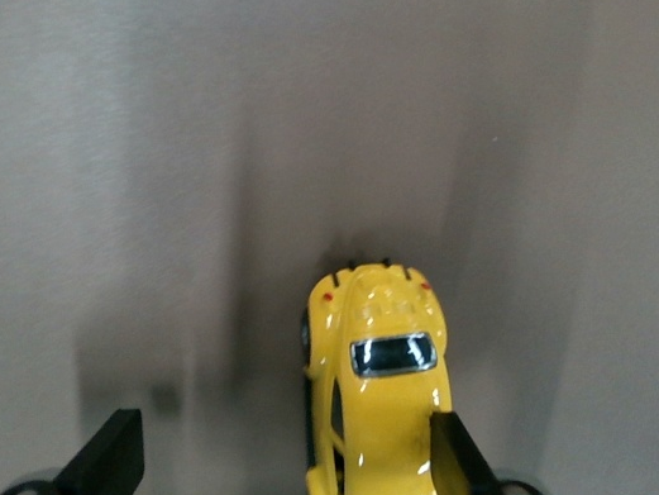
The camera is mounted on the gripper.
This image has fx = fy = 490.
How far is point (199, 363) from me, looking through this camera?
a. 16.6 cm
b. 33.7 cm
a
Check whether the distance from the camera to point (39, 458) exceeds 10 cm.
a. Yes
b. No
a
So how far is point (199, 363) from point (38, 247)?
a. 1.7 cm
b. 4.0 cm
c. 6.2 cm
d. 2.6 cm
c
Out of point (569, 470) and point (151, 229), which one is the farther away?
a. point (151, 229)
b. point (569, 470)
b
